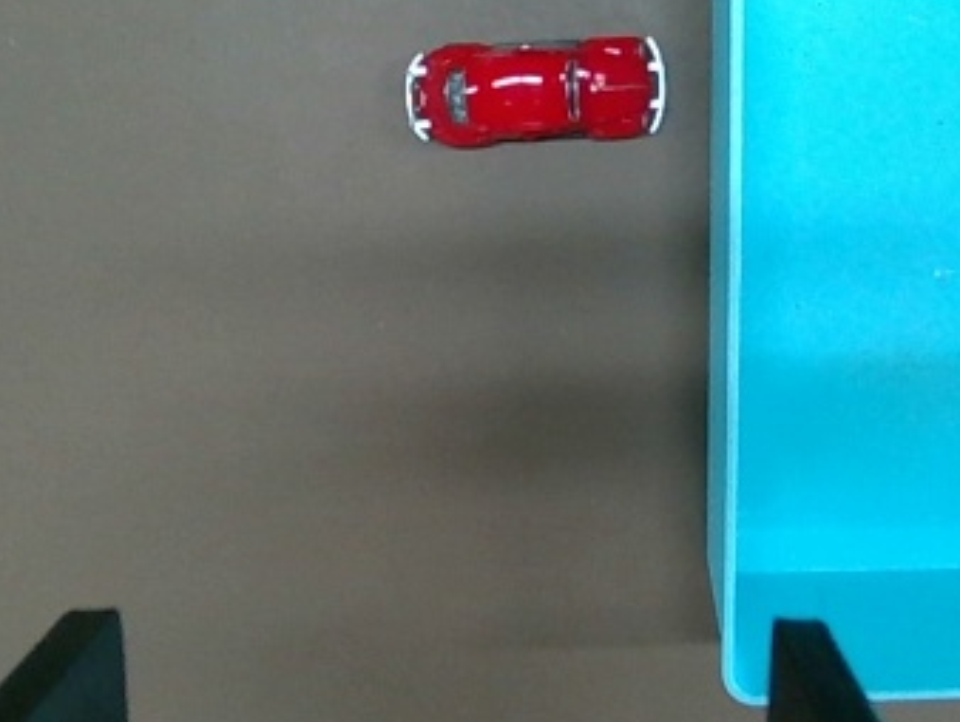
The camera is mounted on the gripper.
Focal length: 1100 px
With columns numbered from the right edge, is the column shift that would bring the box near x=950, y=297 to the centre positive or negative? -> Positive.
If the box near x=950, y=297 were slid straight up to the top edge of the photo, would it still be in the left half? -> No.
